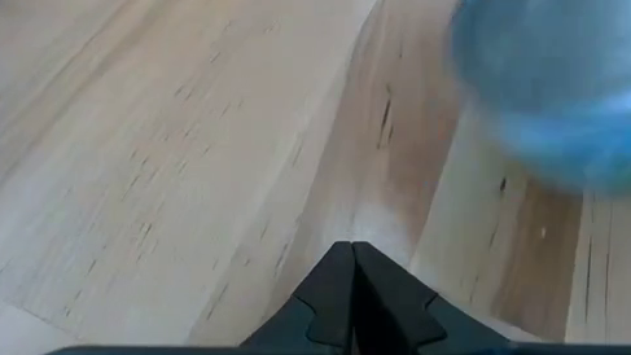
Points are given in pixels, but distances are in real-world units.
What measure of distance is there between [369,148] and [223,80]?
52mm

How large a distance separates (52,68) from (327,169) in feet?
0.30

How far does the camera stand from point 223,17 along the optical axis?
15.0 centimetres

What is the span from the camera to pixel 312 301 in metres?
0.07

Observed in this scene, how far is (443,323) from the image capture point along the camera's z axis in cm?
6.3

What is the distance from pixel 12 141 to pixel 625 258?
180 mm

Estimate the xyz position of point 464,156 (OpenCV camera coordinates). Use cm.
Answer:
(4.7, -0.7, 13.3)

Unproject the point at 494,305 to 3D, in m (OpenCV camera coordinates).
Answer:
(0.048, 0.034, 0.111)

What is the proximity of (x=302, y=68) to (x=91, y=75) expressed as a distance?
0.07 m

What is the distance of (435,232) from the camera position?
119 millimetres

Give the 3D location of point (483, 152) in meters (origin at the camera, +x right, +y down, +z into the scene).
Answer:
(0.054, -0.008, 0.134)

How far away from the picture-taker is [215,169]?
12.1 cm

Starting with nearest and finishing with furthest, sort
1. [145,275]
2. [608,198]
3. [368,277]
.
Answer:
[368,277] < [145,275] < [608,198]

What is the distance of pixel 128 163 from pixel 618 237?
0.477ft

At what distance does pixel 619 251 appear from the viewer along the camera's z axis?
0.12 metres

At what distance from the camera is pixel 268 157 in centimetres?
12.5

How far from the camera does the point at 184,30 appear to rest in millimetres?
145

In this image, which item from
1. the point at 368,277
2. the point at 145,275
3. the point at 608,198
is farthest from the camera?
the point at 608,198

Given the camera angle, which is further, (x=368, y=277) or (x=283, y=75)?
(x=283, y=75)

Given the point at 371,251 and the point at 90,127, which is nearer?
the point at 371,251

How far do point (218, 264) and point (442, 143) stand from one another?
78 mm

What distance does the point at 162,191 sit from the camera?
0.381ft

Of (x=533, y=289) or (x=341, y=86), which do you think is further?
(x=341, y=86)
